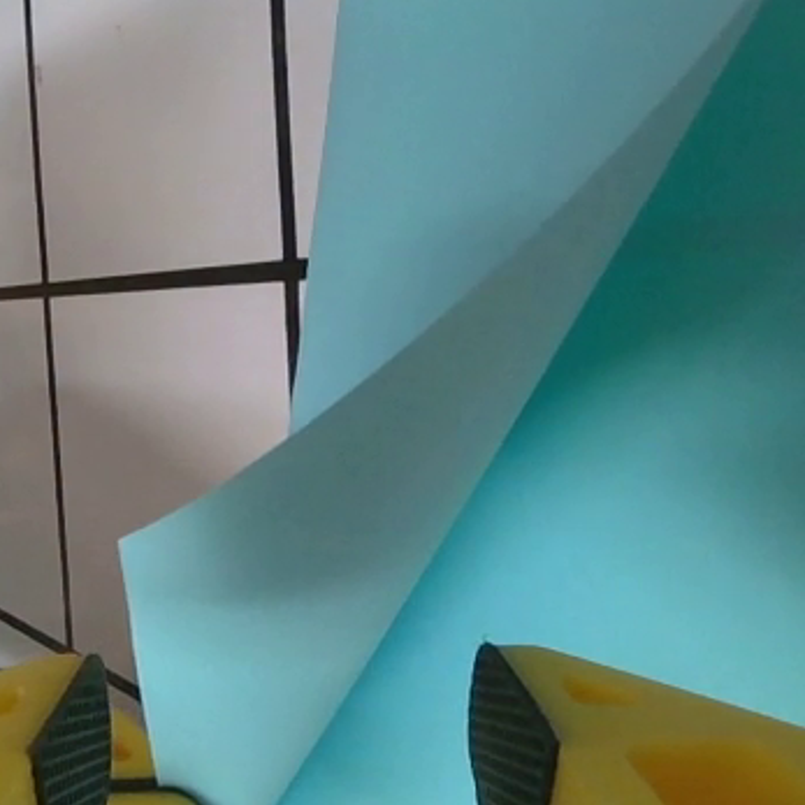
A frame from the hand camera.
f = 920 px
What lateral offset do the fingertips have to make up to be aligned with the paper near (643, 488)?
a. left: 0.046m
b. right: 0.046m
b.
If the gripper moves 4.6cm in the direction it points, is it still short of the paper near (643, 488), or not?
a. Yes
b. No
b.
